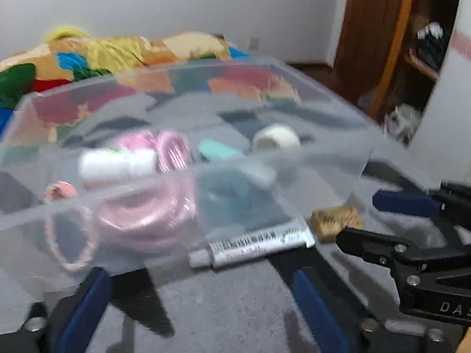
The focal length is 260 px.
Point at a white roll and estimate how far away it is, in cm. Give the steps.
Pixel: (277, 138)
Opposite edges: (252, 139), (296, 133)
Size in the image = √((296 - 252)² + (139 - 133)²) = 44 px
Real size ≈ 3.7 cm
Depth = focal length · real size / size in the image = 260 · 3.7 / 44 = 21.9 cm
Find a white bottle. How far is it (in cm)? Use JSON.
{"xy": [117, 166], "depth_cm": 15.5}
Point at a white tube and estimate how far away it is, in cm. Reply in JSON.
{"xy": [258, 247], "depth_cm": 16.2}
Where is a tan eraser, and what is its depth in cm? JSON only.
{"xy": [335, 221], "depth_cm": 17.6}
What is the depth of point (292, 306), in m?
0.143
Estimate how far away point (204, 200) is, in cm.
13.4
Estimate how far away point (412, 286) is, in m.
0.084
